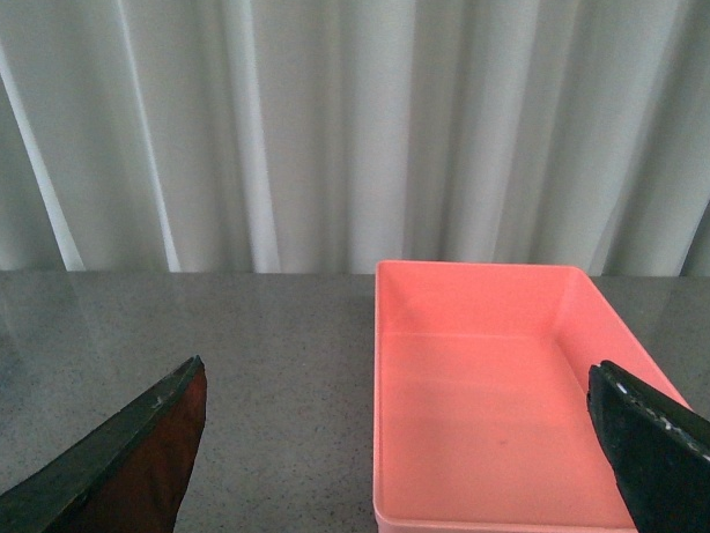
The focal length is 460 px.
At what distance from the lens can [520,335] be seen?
591 mm

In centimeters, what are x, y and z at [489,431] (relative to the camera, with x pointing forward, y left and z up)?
(45.5, -13.4, -16.4)

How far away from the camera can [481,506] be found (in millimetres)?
386

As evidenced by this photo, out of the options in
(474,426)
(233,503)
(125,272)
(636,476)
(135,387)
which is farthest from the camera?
(125,272)

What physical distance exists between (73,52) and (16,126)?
0.463 ft

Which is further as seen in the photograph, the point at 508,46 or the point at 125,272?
the point at 125,272

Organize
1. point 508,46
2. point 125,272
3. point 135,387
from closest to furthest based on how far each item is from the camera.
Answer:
point 135,387
point 508,46
point 125,272

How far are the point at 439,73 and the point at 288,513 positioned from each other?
0.541 meters

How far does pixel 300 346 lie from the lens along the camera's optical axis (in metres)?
0.575

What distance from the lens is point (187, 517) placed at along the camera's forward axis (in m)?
0.379

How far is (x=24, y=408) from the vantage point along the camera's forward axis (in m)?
0.481

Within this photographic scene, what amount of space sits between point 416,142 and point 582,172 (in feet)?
0.794

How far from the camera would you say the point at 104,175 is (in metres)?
0.681

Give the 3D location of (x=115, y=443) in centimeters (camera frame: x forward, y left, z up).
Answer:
(7.2, 3.8, -2.8)

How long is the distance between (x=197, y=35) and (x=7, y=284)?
478mm

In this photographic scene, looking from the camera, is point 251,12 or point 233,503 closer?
point 233,503

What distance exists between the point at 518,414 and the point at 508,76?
0.405m

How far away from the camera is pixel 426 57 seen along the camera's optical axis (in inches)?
23.24

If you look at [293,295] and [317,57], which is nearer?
[317,57]

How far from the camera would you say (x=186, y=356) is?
21.90 inches

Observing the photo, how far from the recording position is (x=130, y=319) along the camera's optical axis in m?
0.622

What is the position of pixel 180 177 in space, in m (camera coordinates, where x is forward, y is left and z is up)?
(0.662, 0.252, 0.129)

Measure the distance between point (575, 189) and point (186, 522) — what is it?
63.8cm
